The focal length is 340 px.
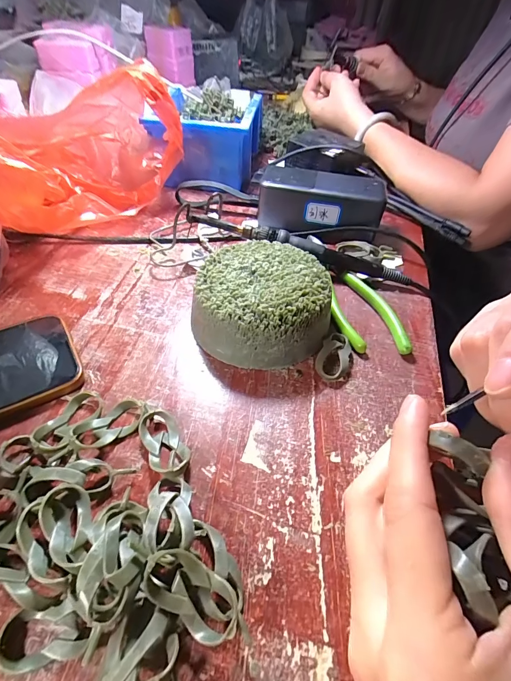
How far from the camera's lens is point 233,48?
0.646 metres

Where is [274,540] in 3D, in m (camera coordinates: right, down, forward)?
(0.010, 0.103, 0.176)

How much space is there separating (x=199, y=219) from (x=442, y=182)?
0.292 m

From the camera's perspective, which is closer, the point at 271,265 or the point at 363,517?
the point at 363,517

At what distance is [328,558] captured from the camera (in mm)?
171

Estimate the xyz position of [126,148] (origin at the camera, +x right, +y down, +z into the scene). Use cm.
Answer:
(-15.2, -22.7, 40.2)

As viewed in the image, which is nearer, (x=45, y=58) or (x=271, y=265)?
(x=271, y=265)

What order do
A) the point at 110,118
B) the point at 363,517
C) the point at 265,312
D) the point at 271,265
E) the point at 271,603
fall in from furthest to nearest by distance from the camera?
1. the point at 110,118
2. the point at 271,265
3. the point at 265,312
4. the point at 271,603
5. the point at 363,517

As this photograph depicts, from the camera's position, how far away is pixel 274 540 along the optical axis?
0.176 meters

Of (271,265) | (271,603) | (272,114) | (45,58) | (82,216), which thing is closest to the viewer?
(271,603)

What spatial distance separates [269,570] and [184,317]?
18.7 centimetres

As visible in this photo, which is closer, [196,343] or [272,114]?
[196,343]

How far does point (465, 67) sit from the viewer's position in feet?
1.686

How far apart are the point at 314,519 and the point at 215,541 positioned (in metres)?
0.054

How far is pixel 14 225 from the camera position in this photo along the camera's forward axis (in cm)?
30.5

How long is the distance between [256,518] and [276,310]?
12.5 centimetres

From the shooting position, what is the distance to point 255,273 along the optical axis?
0.252 m

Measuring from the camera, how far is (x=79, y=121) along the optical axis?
1.204 ft

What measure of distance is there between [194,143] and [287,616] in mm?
428

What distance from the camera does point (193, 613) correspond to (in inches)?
5.70

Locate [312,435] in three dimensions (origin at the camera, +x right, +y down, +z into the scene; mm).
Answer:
(36, 60, 217)

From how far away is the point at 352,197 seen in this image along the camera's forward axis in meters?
0.340

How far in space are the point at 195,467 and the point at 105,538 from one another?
58 millimetres
